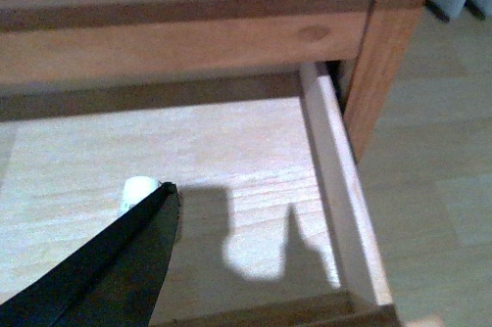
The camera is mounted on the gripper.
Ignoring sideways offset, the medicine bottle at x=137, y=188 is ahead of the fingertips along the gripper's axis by 16.2 centimetres.
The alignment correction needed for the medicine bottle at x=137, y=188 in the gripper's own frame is 14.1 centimetres to the left and 14.1 centimetres down.
